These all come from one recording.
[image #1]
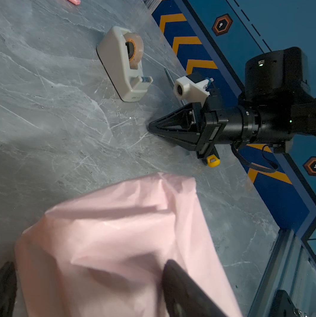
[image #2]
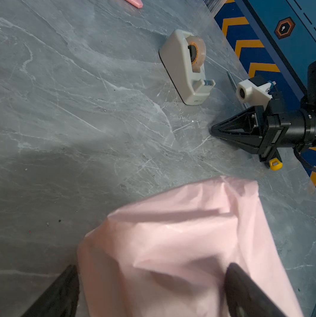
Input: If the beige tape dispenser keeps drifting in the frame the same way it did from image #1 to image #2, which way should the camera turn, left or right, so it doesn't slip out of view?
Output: Right.
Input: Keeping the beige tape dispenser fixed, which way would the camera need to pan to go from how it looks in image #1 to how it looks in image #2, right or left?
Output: Left.
